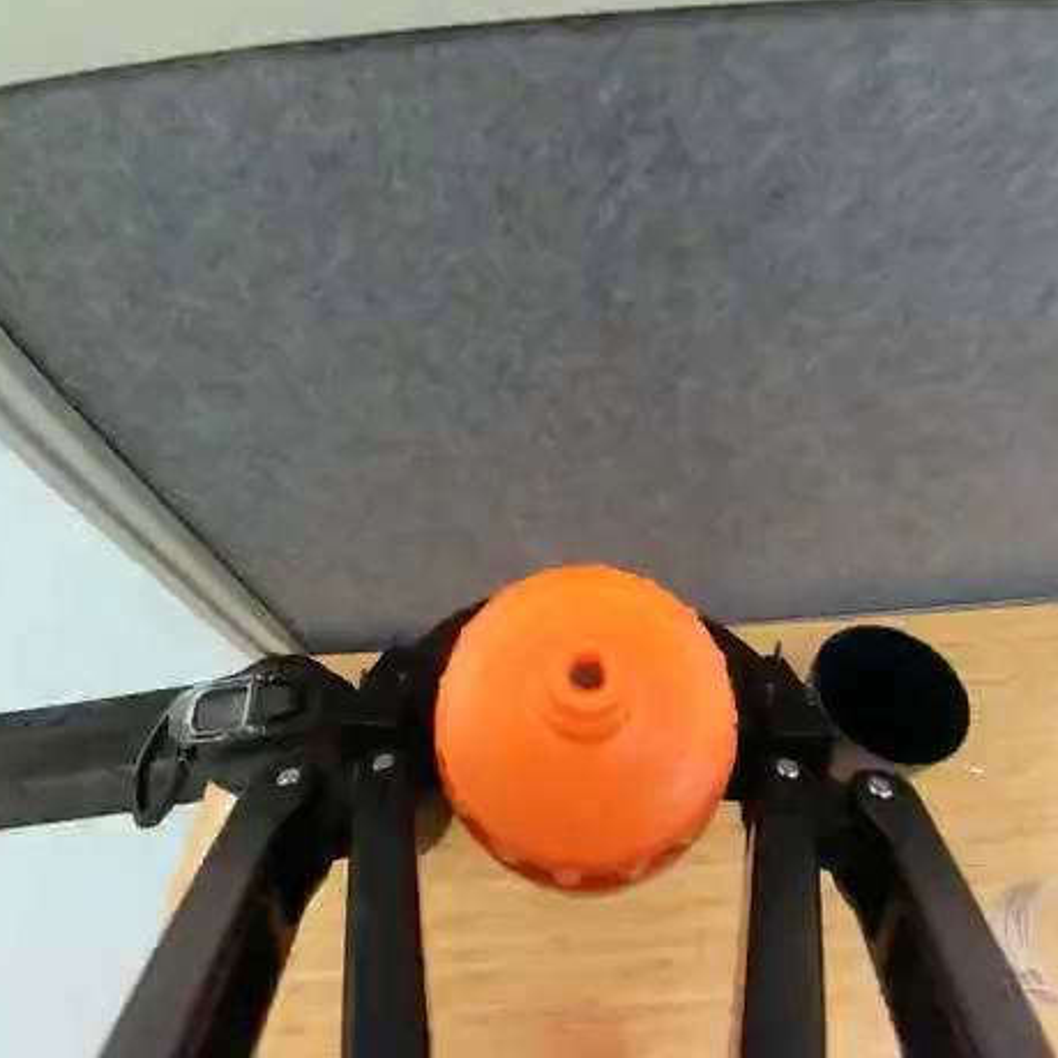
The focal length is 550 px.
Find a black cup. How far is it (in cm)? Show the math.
Location: (893, 699)
Opposite edges: (871, 624), (908, 770)
Span in pixels = sqrt((908 - 871)^2 + (770 - 624)^2) = 151 px
Real span: about 10.0 cm
Depth = focal length * real span / span in pixels = 550 * 10.0 / 151 = 36.4 cm
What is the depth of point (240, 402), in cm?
33.8
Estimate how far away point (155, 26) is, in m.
0.201
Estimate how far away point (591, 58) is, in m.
0.221
